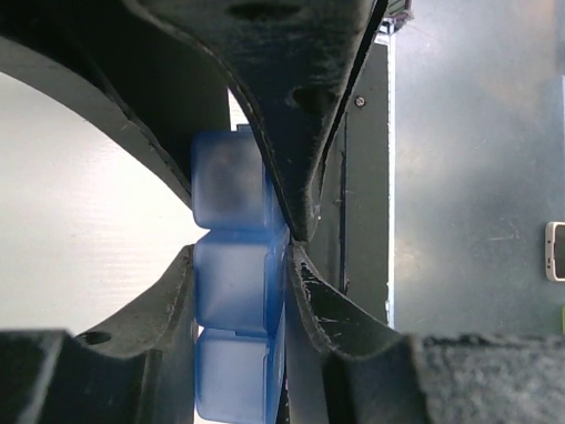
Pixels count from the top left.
Question: Measure how far the blue containers near <238, 278> is from the gripper's fingertips. Report lengths in meters.
Answer: 0.035 m

